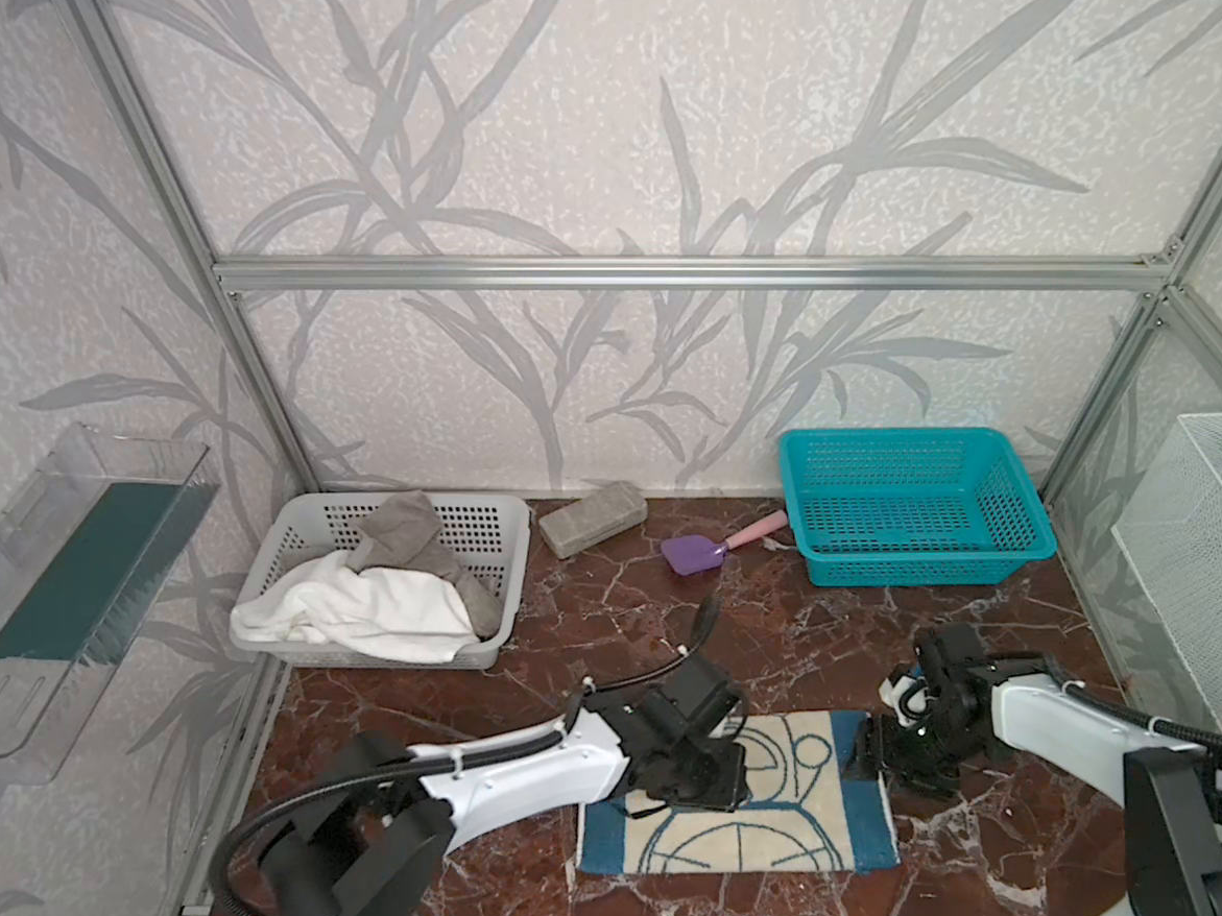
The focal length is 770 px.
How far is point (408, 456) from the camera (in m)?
1.234
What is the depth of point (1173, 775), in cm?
47.9
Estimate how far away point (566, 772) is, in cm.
57.0
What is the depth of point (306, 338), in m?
1.061
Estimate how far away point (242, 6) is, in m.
0.766
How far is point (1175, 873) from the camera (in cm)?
46.3
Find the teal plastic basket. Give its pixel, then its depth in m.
(867, 505), 1.234 m
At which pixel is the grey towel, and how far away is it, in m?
(402, 529), 1.066 m
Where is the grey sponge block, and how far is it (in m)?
(616, 507), 1.191 m
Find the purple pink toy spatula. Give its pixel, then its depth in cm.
(687, 554), 118.0 cm
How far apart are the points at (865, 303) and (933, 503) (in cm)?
36.0
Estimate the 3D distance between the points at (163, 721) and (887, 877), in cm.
86.2
